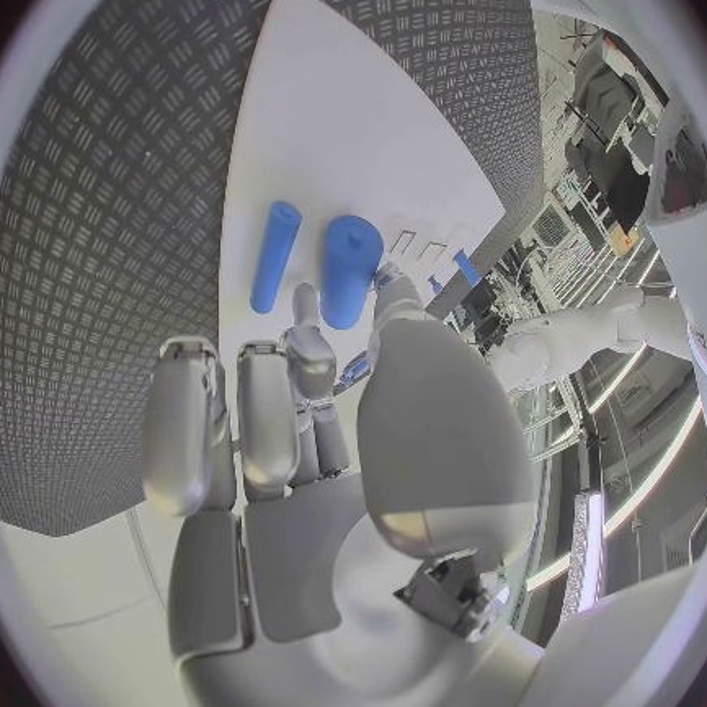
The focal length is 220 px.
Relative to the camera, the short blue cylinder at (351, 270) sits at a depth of 11 cm.
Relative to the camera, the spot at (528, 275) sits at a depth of 62 cm.
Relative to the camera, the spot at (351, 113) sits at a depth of 7 cm.
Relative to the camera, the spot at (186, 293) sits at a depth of 10 cm.
